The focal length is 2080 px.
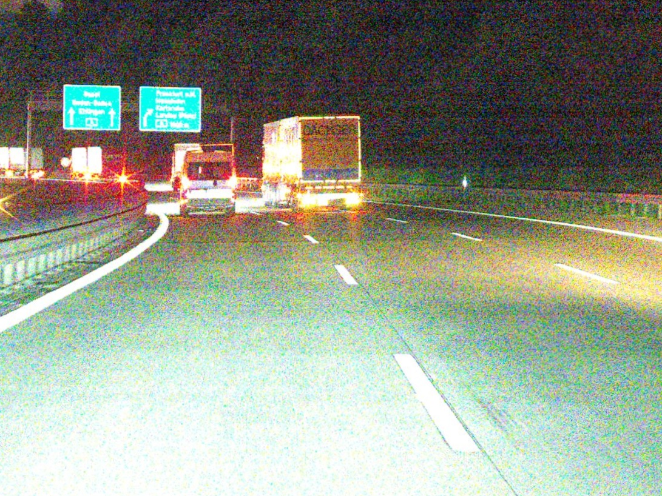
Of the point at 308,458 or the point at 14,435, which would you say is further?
the point at 14,435

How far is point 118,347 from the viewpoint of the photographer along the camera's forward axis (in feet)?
62.0

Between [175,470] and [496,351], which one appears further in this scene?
[496,351]

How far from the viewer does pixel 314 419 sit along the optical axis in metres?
13.3

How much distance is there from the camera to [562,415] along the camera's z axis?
539 inches

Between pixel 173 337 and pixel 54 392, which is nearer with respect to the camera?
pixel 54 392

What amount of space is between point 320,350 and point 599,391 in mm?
3766

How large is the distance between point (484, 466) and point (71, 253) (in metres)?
23.4

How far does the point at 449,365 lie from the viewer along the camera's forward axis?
17300mm

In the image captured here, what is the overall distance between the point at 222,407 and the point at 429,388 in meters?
2.03

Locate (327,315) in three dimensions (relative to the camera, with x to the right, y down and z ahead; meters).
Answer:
(-0.04, 0.74, 23.27)

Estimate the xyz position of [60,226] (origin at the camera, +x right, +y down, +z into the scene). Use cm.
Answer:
(-393, -31, 3008)

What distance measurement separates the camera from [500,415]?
13.6 metres

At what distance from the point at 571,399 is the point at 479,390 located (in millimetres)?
765

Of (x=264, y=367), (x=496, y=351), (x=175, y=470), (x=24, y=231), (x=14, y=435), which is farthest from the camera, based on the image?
(x=24, y=231)

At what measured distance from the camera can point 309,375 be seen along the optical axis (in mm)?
16318

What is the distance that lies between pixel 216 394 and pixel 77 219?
17.9 m

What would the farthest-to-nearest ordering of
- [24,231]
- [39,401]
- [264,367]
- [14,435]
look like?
[24,231], [264,367], [39,401], [14,435]

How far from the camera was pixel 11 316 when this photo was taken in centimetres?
2277

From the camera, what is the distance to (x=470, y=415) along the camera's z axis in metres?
13.6

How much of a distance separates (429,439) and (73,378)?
4.41 m

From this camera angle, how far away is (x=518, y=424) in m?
13.2

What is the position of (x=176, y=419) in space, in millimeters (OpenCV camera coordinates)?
(-992, 1092, 13360)
